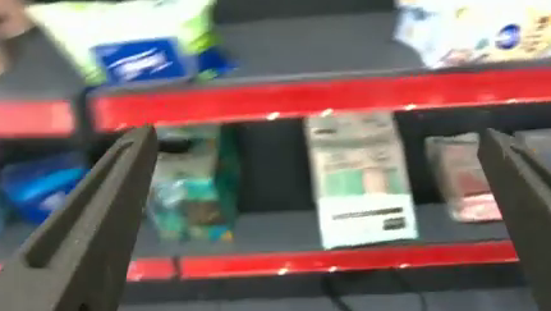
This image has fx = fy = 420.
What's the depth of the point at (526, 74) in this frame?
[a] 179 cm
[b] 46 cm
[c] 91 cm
b
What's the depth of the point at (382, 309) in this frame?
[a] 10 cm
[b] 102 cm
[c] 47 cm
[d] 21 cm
b
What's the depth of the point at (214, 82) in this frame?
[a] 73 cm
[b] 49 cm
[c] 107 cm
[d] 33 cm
b
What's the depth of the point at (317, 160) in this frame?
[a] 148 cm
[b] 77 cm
b
